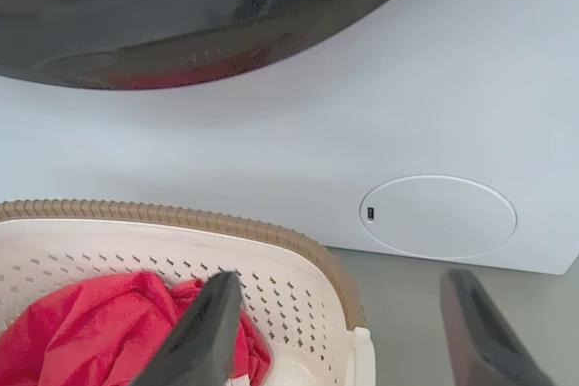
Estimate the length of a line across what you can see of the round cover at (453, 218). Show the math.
True span ≈ 10.6 cm
Opposite edges: (360, 211), (516, 224)
Span in the image = √((516 - 360)² + (224 - 211)²) = 157 px
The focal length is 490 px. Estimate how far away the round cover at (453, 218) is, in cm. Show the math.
Depth = focal length × true span / span in the image = 490 × 10.6 / 157 = 33.1 cm
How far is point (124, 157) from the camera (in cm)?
33.9
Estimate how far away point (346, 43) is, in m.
0.222
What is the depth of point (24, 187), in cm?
40.7
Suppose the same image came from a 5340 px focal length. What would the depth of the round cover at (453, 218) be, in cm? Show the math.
Depth = focal length × true span / span in the image = 5340 × 10.6 / 157 = 360.5 cm
